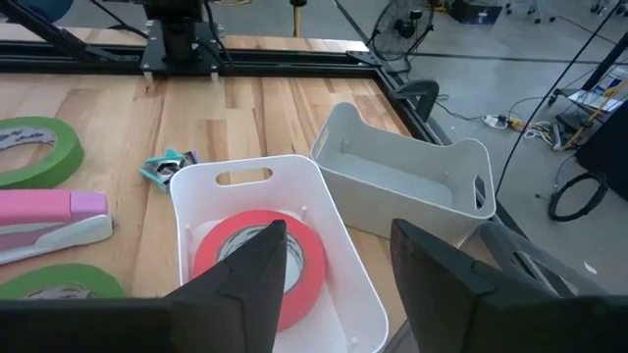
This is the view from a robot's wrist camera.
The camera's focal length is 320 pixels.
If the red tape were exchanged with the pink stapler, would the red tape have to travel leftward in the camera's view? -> yes
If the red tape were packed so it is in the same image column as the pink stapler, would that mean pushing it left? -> yes
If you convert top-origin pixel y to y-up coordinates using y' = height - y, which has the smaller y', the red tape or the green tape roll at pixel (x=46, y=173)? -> the red tape
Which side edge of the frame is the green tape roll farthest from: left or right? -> right
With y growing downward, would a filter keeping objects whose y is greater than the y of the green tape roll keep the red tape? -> yes
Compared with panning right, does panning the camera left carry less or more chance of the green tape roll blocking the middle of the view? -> more
